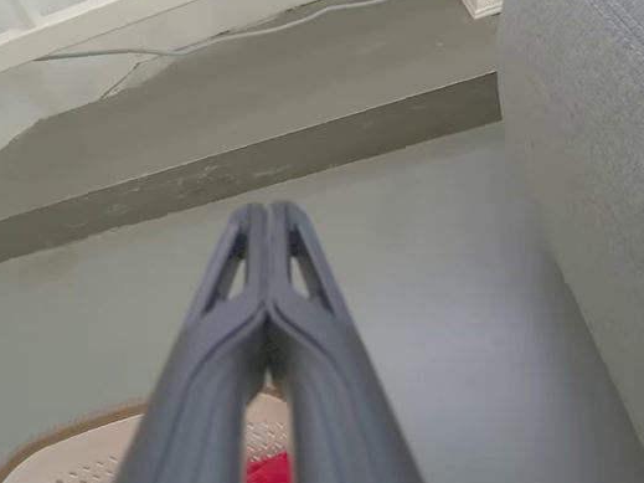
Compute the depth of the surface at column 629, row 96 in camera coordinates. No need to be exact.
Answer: 31 cm
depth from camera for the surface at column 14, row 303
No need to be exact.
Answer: 81 cm
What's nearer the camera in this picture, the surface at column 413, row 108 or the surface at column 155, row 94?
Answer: the surface at column 413, row 108
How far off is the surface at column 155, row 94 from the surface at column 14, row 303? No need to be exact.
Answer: 38 cm
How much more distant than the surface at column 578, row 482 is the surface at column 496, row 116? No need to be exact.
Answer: 27 cm
